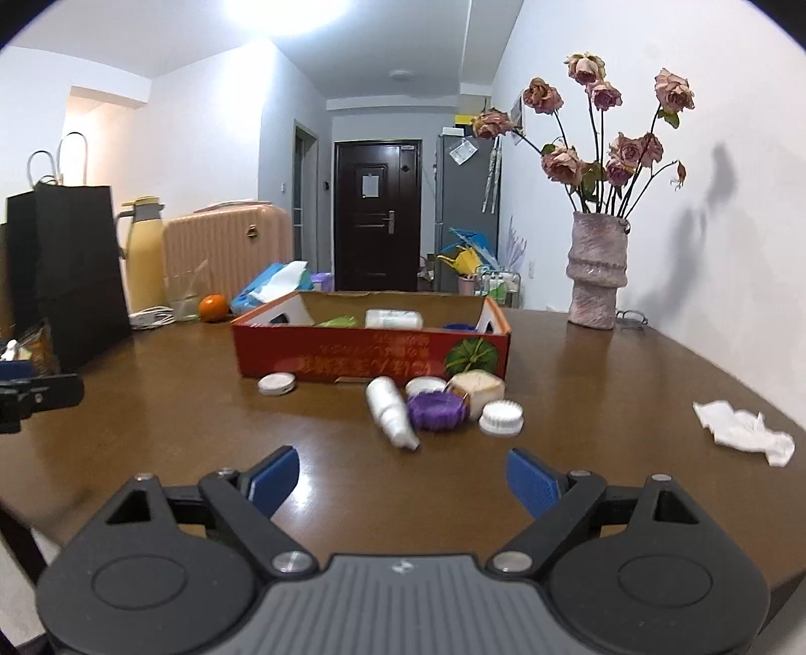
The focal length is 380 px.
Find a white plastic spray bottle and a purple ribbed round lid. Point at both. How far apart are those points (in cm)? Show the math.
White plastic spray bottle: pixel (391, 411), depth: about 32.7 cm
Purple ribbed round lid: pixel (436, 409), depth: about 33.6 cm
Gap in the image plane: about 4.0 cm
Depth gap = 33.6 - 32.7 = 0.9 cm
Distance = sqrt(gap in the image plane^2 + depth gap^2) = sqrt(4.0^2 + 0.9^2) = 4.1 cm
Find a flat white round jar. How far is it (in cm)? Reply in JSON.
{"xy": [276, 384], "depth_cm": 40.9}
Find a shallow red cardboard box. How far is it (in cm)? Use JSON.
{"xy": [353, 361], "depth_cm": 42.1}
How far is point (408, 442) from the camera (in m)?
0.31
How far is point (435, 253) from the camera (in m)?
3.31
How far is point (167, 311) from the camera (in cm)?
77.6
